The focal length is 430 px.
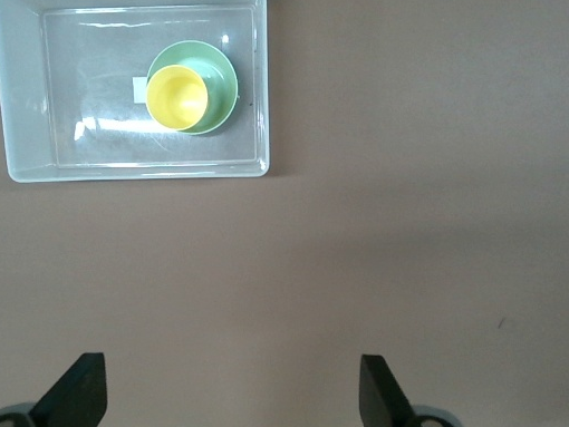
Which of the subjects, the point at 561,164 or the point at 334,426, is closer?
the point at 561,164

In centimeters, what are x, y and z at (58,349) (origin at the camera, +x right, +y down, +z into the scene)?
(-35.2, 21.2, 64.8)

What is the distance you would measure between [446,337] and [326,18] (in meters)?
0.508

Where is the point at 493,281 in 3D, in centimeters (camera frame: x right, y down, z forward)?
(31.8, 10.4, 67.3)

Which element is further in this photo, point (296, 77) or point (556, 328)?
point (556, 328)

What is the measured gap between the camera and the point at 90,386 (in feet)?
0.441

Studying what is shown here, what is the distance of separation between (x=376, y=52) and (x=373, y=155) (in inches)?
5.58

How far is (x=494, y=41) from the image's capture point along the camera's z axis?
61.7 centimetres

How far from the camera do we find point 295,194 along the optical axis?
24.92 inches

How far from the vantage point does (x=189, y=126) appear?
0.529 m

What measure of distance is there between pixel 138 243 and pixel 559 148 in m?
0.630

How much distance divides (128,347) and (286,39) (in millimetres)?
513

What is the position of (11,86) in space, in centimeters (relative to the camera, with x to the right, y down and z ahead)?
(-33.6, -15.7, 51.2)

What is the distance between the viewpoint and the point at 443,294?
67.2 cm

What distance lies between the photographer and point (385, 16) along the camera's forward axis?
1.977ft

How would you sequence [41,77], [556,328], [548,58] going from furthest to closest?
[556,328] → [548,58] → [41,77]

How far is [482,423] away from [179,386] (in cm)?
49.4

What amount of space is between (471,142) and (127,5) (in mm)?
517

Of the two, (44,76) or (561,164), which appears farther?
(561,164)

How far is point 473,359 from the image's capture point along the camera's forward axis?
2.272ft

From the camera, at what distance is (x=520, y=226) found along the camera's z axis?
0.662 m

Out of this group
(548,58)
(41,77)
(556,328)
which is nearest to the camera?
(41,77)

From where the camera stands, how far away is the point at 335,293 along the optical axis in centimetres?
66.0
